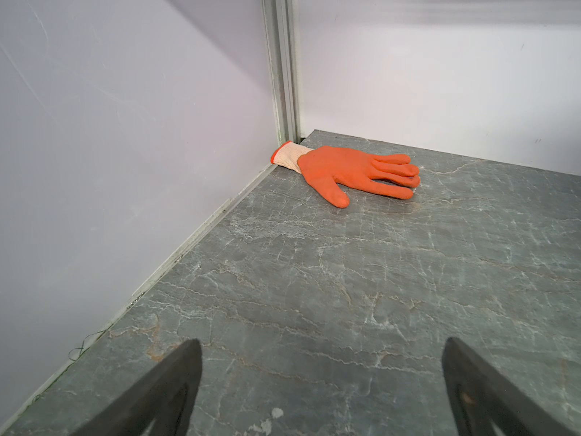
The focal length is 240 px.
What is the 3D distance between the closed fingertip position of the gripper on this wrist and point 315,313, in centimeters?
13.0

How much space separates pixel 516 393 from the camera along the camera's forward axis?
62 mm

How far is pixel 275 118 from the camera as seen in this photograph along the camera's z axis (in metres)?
0.461

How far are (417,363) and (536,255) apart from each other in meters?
0.182

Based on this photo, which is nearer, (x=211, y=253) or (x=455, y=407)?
(x=455, y=407)

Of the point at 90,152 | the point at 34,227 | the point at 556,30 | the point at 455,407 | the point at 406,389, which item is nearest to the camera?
the point at 455,407

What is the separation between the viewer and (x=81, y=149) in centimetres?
22.5

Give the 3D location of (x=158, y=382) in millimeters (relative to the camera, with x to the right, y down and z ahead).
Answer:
(-39, 46, 77)

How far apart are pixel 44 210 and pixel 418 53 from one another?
1.503 feet

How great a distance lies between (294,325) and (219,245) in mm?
132

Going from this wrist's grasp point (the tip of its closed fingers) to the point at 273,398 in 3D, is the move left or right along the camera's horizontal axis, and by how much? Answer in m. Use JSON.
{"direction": "left", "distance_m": 0.021}

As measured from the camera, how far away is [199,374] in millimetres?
101

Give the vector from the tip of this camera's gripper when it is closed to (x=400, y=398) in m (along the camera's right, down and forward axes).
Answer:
(0.068, 0.070, 0.072)

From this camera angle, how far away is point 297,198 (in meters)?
0.341

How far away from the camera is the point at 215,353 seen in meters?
0.208

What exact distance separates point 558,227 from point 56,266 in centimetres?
50.3

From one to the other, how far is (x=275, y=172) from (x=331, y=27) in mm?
233

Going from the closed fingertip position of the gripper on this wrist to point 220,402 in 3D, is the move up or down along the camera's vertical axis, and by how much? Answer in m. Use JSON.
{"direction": "down", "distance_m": 0.074}

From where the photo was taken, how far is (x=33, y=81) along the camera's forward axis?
7.60 inches

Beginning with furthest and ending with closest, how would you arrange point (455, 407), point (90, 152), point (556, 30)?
point (556, 30), point (90, 152), point (455, 407)

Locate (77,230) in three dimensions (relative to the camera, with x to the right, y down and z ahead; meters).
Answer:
(-0.183, 0.010, 0.231)

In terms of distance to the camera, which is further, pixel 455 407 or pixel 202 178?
pixel 202 178

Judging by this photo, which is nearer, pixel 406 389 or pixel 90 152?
pixel 406 389

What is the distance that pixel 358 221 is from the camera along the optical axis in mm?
296

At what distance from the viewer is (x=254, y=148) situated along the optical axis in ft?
1.394

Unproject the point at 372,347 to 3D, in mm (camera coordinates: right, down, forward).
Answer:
(67, 98, 193)

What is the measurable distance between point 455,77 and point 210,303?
424 millimetres
